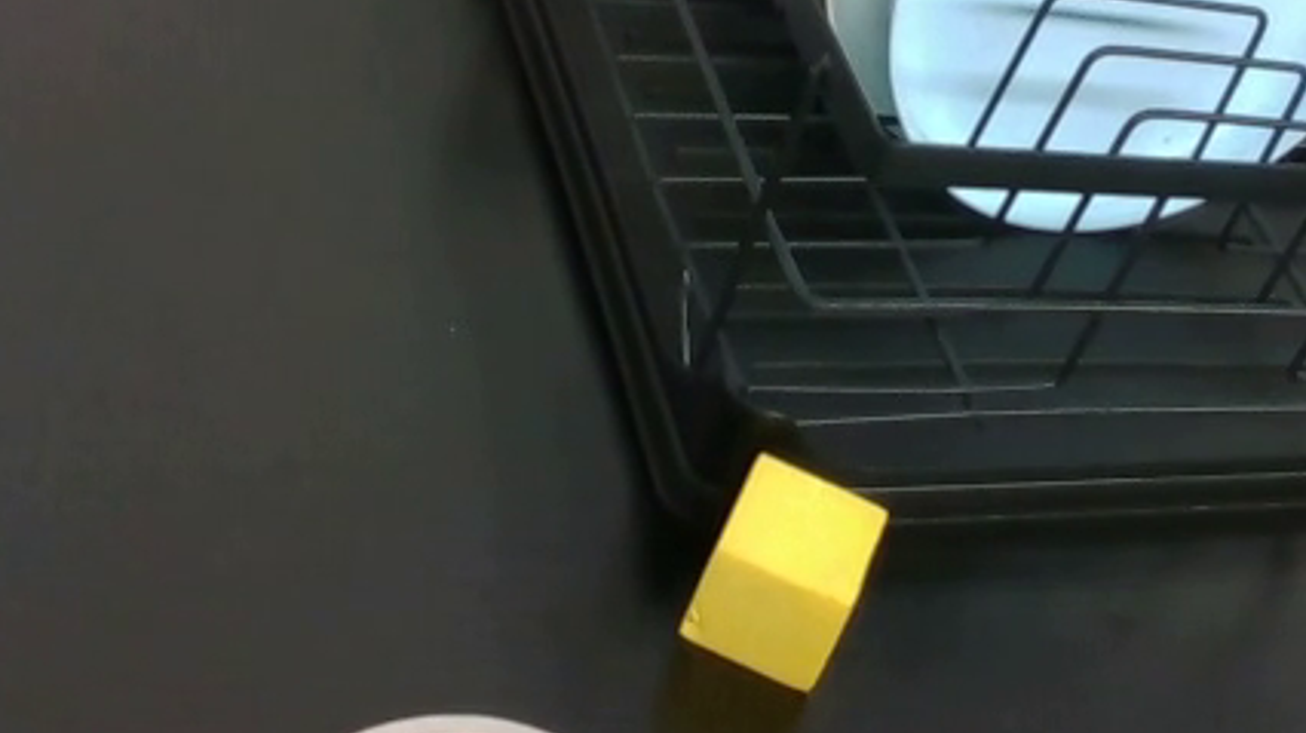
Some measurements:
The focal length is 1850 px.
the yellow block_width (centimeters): 3.6
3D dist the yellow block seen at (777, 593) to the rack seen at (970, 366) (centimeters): 12.8
